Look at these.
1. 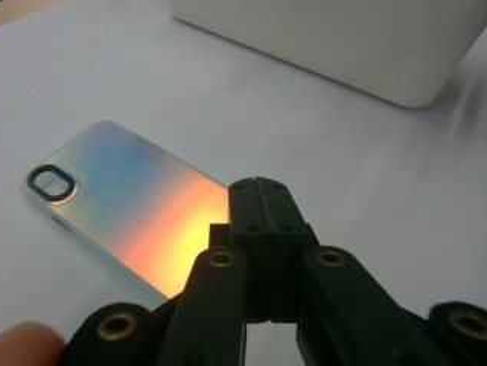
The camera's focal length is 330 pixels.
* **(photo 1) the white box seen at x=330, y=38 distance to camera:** 25.3 centimetres.
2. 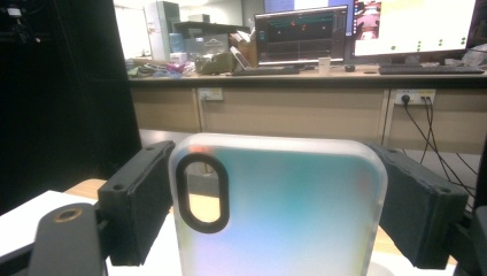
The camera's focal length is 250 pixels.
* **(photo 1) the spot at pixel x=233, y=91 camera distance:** 26.8 centimetres.
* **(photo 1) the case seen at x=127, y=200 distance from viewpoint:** 19.6 centimetres.
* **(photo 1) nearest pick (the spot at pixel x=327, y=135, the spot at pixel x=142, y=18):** The spot at pixel x=327, y=135.
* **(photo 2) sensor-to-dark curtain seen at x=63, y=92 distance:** 131.2 centimetres.
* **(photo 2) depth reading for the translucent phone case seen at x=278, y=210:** 7.5 centimetres.
